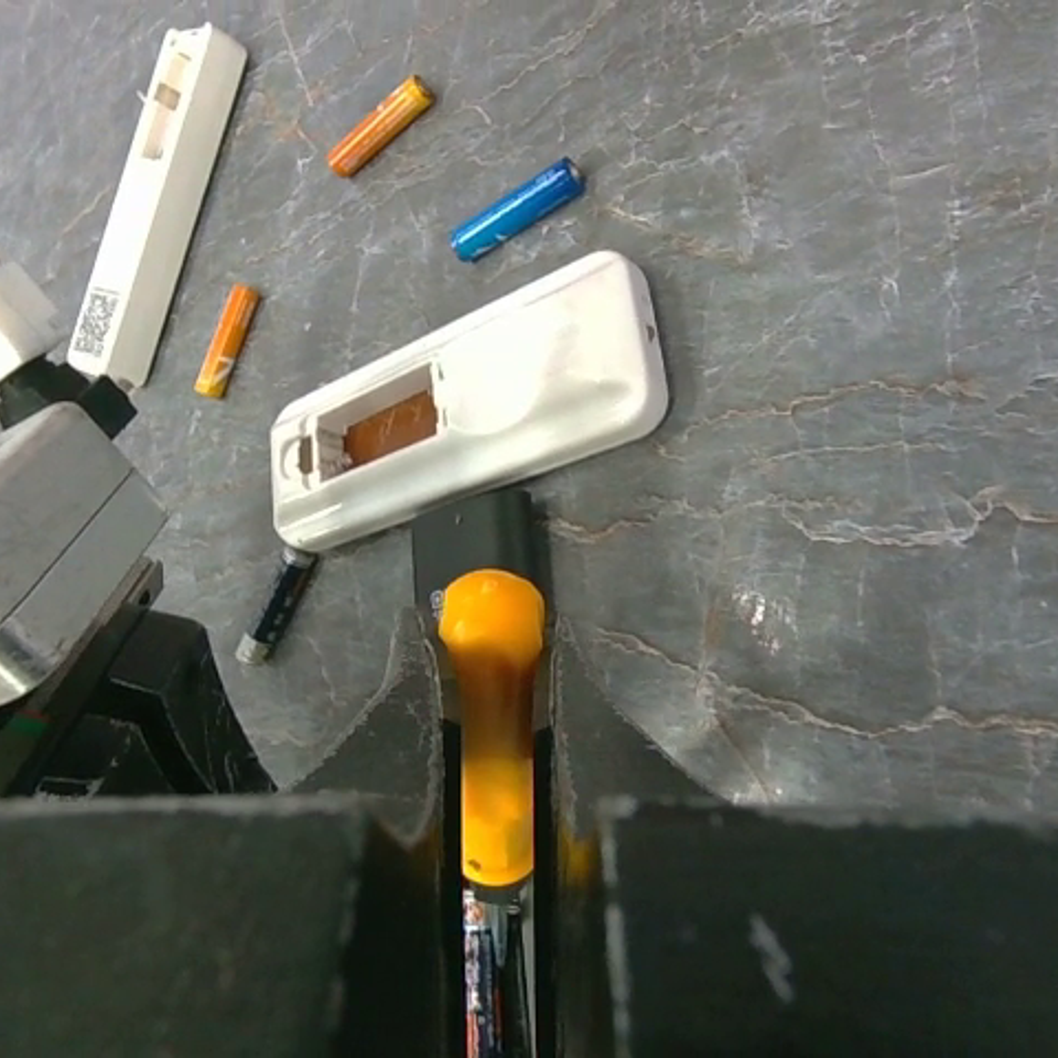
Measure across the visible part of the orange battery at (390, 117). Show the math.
Real span ≈ 4.3 cm
Edges: (334, 171), (424, 86)
Span in pixels = √((424 - 334)² + (171 - 86)²) = 124 px
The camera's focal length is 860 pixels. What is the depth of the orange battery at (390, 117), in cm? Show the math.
Distance = focal length · real span / span in pixels = 860 · 4.3 / 124 = 29.8 cm
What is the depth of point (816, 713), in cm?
18.1
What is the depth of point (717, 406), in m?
0.206
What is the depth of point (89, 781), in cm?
14.7
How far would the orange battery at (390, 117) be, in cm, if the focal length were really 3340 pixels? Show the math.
Distance = focal length · real span / span in pixels = 3340 · 4.3 / 124 = 115.8 cm
